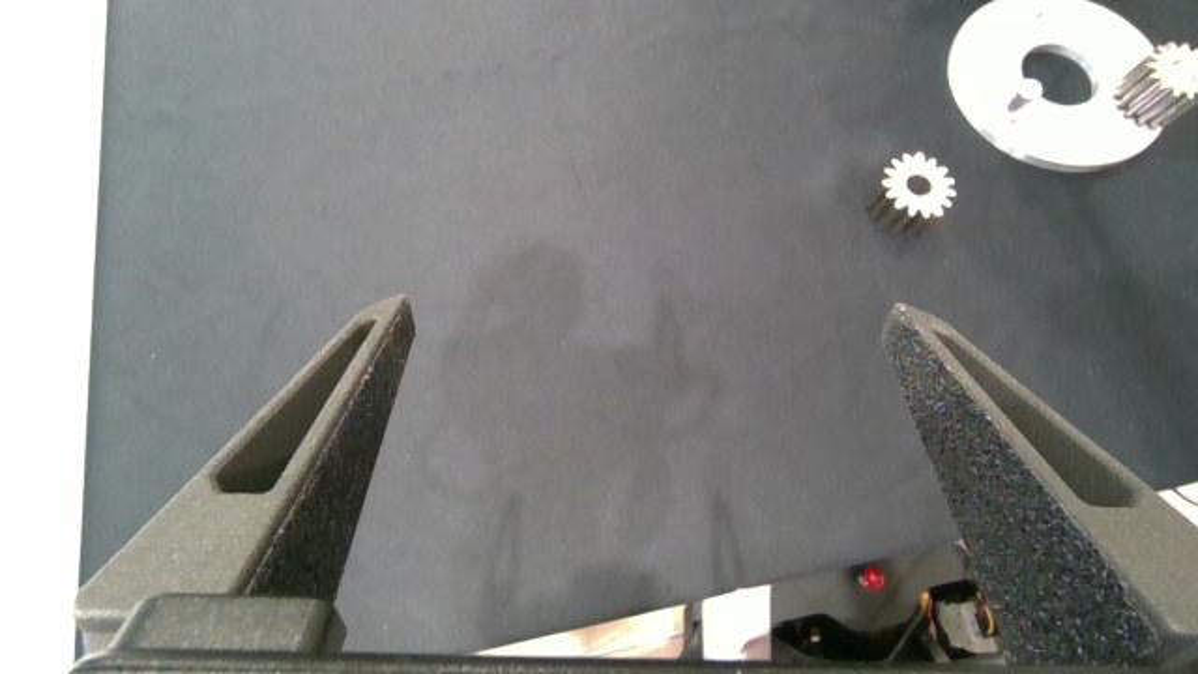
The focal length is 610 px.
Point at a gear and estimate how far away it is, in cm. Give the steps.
Pixel: (912, 199)
Edges: (896, 231), (932, 157)
Size in pixels = sqrt((932 - 896)^2 + (231 - 157)^2) = 82 px
Physical size: about 4.7 cm
Depth = focal length * physical size / size in pixels = 610 * 4.7 / 82 = 35.0 cm
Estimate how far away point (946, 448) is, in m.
0.103
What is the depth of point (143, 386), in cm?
33.8
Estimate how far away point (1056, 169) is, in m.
0.386
